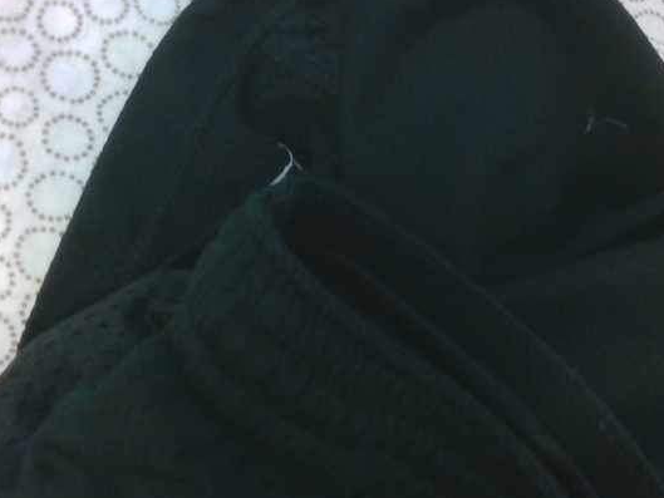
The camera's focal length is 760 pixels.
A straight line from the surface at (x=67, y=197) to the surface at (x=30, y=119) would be 2.7 centimetres long.
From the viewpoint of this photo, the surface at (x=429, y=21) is 24.5 centimetres away.
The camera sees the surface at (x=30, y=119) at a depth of 24.1 centimetres.
